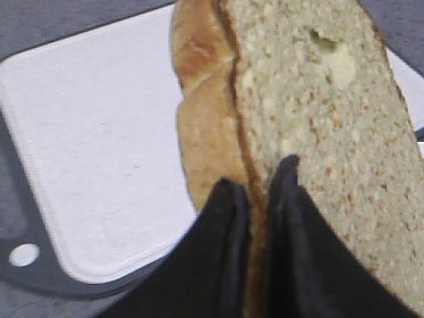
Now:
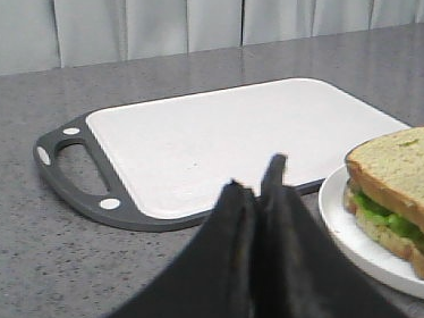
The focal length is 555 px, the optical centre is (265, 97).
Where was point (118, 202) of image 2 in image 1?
[35, 251]
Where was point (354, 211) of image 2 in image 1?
hidden
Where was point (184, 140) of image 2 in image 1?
[121, 112]
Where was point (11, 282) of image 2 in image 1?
out of view
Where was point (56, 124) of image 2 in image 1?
out of view
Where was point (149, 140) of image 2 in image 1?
[75, 115]
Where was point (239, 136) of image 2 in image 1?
hidden
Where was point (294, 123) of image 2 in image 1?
hidden
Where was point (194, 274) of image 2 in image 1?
on the gripper
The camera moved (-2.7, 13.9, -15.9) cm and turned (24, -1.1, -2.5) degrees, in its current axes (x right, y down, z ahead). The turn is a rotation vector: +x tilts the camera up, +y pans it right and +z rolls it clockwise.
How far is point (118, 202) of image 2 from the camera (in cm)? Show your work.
Same point in image 1: (35, 251)
Lens distortion: small
With the camera's turn undone = (35, 251) rotated by (-24, 1.1, 2.5) degrees = (-20, 537)
Disparity in y = 537 - 202 = 335 px
Pixels from centre = 537 - 97 = 440 px
Depth = (focal length × move down - pixels from centre × move ahead) / disparity = (555 × 13.9 - 440 × (-15.9)) / 335 = (7714.5 - (-6996)) / 335 = 14710.5 / 335 = 43.9 cm
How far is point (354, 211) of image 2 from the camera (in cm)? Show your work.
Same point in image 1: hidden, so can't triangulate
Depth by eye ≈ 43.2 cm
